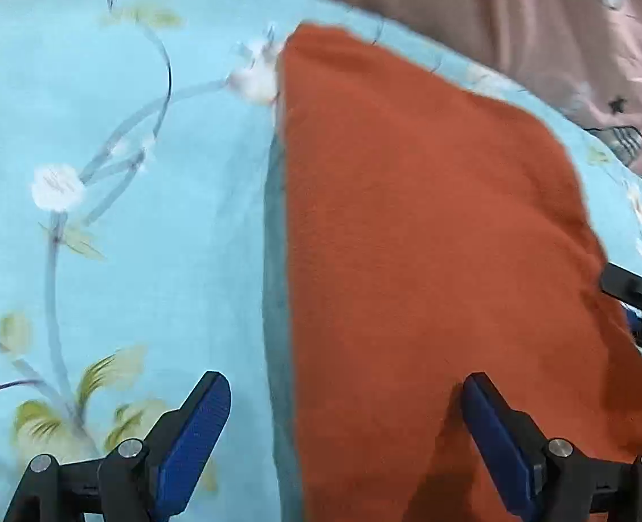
How far into the scene is the light blue floral bedsheet at (69, 173), counting from the camera?

Roughly 12.1cm

In this image, is the folded rust-orange knit garment at (428, 262) over 9.1cm away from the camera? True or false?

True

depth from camera for the spot at (135, 266)

Roughly 11.8cm

